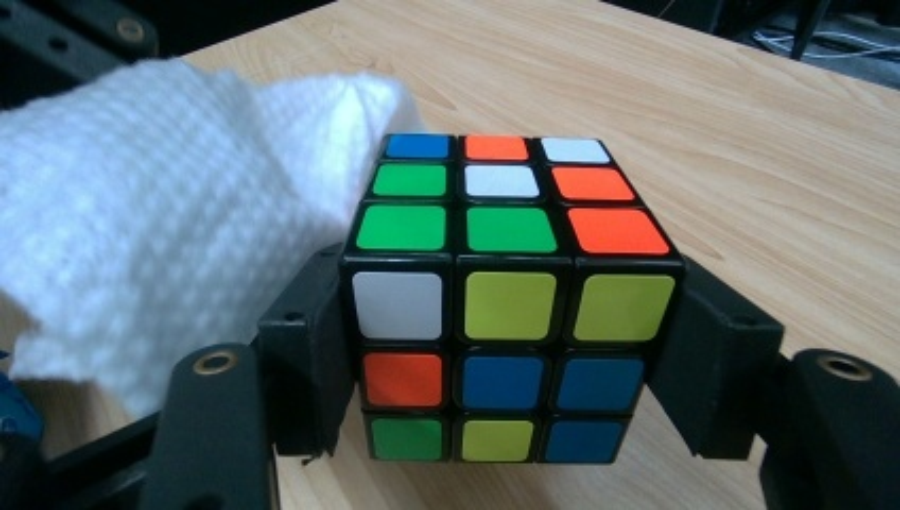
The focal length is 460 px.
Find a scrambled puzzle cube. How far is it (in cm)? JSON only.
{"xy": [514, 264], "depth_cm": 6.6}
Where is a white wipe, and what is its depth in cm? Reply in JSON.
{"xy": [185, 175], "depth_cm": 8.4}
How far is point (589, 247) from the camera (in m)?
0.07
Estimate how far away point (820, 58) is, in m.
1.38
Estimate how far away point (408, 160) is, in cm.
9.2
